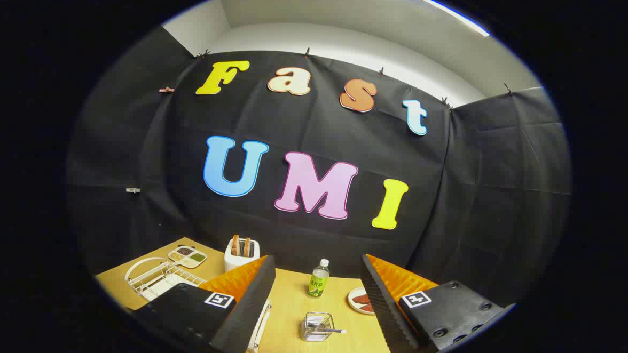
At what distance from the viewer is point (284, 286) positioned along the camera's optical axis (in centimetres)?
55.5

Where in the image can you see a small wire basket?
(316,327)

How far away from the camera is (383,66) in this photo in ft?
2.913

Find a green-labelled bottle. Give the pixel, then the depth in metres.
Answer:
(319, 279), 0.484 metres

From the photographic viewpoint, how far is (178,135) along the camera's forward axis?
2.441 feet

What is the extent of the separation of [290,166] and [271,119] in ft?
0.939

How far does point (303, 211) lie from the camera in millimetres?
802

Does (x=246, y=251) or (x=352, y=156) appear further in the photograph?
(x=352, y=156)

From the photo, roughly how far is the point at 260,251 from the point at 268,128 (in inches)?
27.35

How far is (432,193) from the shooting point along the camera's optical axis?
2.901 feet

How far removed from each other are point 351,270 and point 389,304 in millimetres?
930

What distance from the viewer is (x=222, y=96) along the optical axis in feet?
2.551

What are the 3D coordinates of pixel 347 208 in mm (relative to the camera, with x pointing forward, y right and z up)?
(824, 161, -176)

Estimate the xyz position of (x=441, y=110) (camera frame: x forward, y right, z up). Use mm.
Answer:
(909, 886, 557)

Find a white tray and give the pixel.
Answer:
[261,322]

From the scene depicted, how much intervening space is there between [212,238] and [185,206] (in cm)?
24.5

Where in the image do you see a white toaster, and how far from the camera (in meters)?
[241,253], 0.521 meters

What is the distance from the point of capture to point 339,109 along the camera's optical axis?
0.836m

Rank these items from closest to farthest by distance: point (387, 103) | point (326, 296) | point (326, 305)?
point (326, 305) < point (326, 296) < point (387, 103)

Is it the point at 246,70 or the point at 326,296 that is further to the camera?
the point at 246,70

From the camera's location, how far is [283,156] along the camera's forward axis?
0.801 meters

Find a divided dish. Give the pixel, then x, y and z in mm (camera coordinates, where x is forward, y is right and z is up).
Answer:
[187, 256], at (527, -554, -382)

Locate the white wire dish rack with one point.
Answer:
(159, 281)
